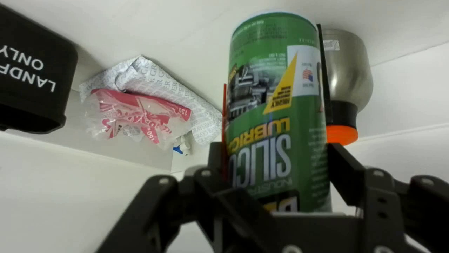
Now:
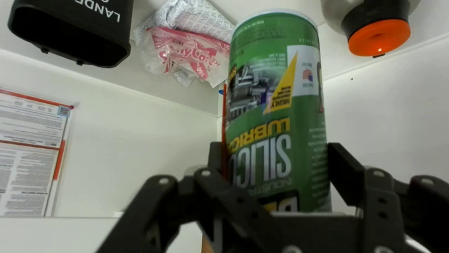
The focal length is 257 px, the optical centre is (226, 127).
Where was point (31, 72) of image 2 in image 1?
out of view
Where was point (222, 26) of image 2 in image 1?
[176, 94]
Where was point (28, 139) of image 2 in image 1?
out of view
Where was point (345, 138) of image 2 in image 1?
hidden
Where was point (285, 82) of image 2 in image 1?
moved
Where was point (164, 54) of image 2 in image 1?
[108, 122]
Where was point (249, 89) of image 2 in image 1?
moved
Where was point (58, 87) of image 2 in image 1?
out of view
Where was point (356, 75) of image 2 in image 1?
hidden
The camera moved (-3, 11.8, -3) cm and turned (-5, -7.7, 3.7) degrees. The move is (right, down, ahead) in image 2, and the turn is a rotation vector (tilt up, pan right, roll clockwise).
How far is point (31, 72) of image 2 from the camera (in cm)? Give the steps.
In image 1: out of view, so can't triangulate
Estimated depth ≈ 56.0 cm
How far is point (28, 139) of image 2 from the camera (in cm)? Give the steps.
In image 1: out of view, so can't triangulate
Estimated depth ≈ 53.8 cm
